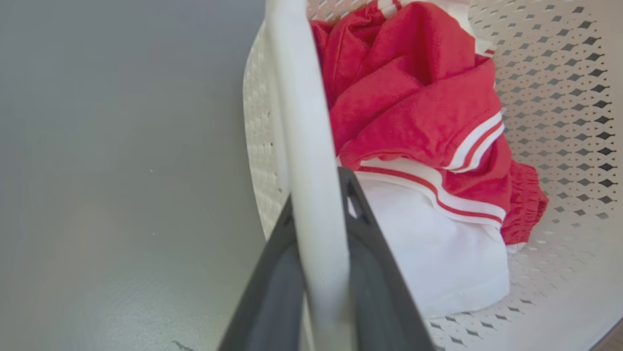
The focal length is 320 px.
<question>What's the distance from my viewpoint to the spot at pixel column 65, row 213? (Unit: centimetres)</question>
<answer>It's roughly 20.9 centimetres from the lens.</answer>
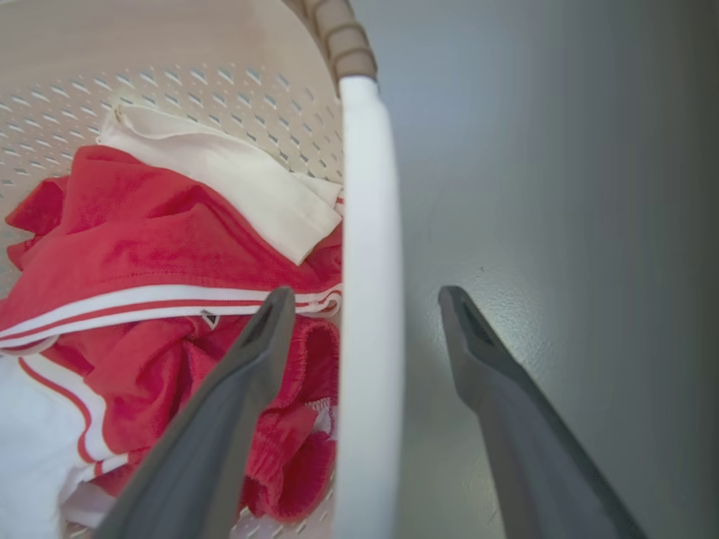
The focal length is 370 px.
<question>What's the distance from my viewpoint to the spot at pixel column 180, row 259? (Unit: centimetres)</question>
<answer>It's roughly 16.0 centimetres from the lens.</answer>
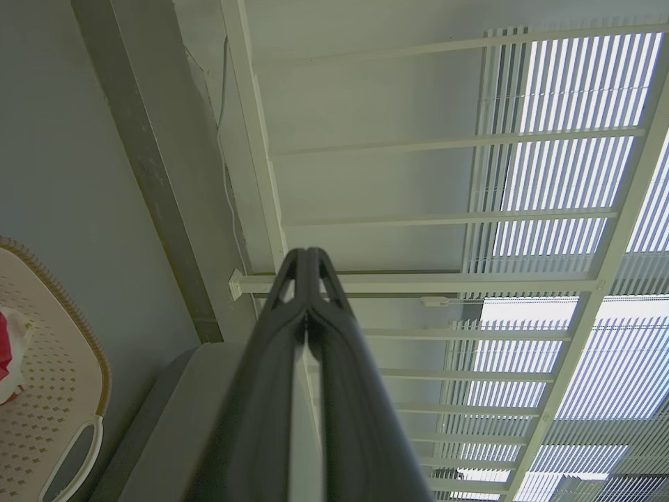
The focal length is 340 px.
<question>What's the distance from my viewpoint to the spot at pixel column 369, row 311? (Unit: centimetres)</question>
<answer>It's roughly 120.1 centimetres from the lens.</answer>
